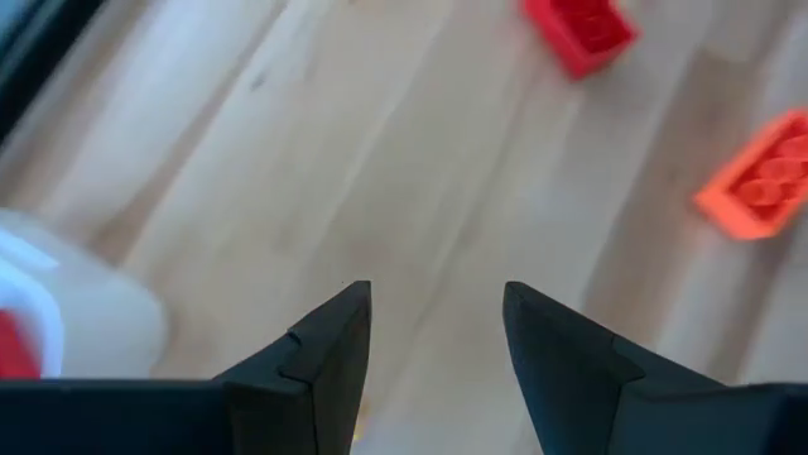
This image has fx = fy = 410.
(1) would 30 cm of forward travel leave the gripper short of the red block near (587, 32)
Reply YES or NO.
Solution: NO
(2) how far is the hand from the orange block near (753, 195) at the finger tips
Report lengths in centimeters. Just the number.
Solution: 18.8
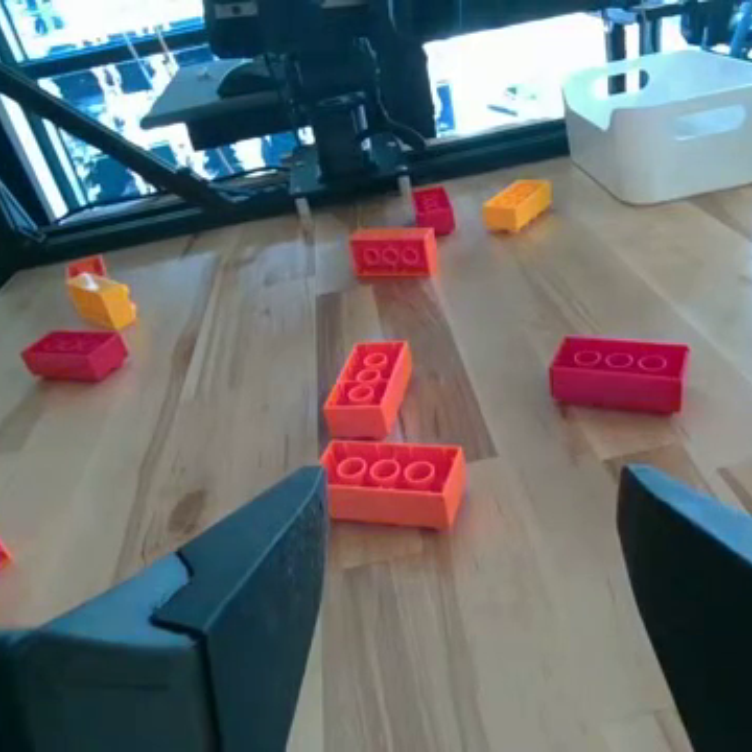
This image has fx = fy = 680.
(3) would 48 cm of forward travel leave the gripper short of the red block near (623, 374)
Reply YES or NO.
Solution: NO
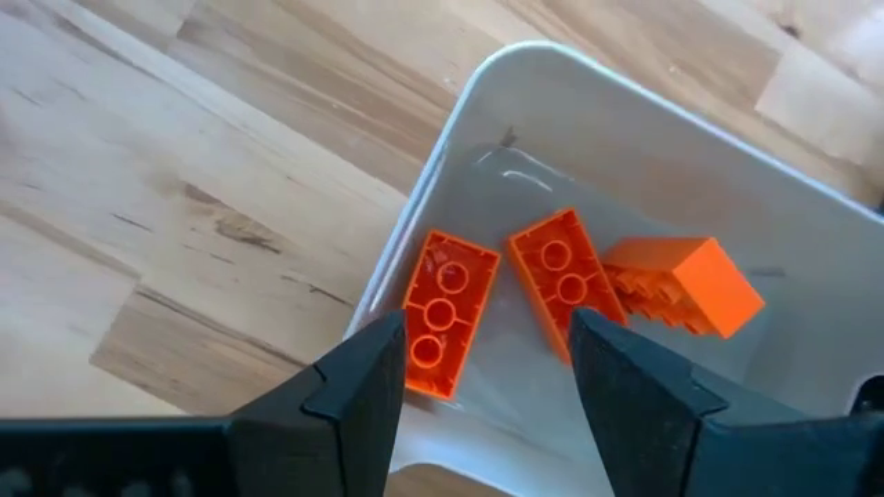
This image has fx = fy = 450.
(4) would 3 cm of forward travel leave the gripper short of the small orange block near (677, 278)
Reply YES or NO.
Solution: YES
